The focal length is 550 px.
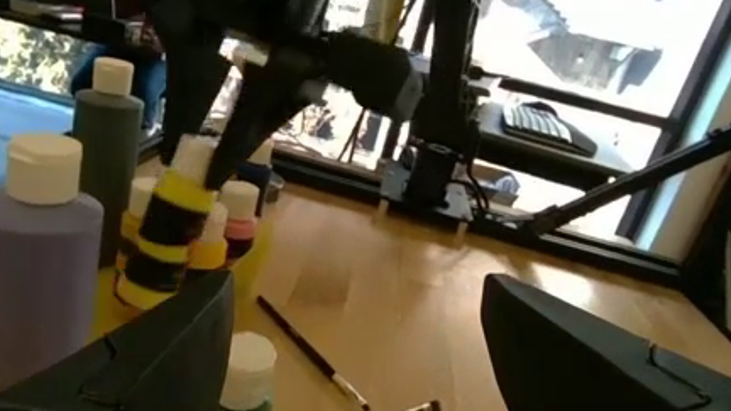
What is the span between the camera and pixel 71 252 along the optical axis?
8.23 inches

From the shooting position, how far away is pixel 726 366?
23.17 inches

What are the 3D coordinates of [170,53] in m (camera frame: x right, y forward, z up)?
(-0.103, 0.278, 0.080)

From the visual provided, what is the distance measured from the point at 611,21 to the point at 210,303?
144.18 inches

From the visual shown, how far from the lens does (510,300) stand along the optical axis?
9.8cm

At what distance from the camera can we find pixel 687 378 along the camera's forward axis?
0.229ft

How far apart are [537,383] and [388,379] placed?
1.085 feet

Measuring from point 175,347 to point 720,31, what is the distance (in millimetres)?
3848

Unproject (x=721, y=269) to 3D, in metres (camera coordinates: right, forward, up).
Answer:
(0.437, 0.724, -0.079)

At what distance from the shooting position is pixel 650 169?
71.5 cm

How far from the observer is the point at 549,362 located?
0.280ft

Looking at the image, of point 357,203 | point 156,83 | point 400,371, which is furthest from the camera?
point 156,83

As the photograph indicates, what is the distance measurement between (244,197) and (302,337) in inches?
4.54

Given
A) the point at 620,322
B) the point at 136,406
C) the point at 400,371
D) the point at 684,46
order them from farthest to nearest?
the point at 684,46, the point at 620,322, the point at 400,371, the point at 136,406

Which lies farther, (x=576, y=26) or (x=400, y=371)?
(x=576, y=26)

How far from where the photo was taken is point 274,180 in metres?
0.704

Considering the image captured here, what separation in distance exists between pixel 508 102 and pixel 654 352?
147.5 cm

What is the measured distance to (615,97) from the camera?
11.184ft

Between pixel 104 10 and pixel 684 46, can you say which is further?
pixel 684 46

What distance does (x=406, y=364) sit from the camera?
1.411 feet

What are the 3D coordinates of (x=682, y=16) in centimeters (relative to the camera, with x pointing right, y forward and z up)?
(176.3, 324.1, 106.4)

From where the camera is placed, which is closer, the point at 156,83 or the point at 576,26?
the point at 156,83

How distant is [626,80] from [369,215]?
3.148 m
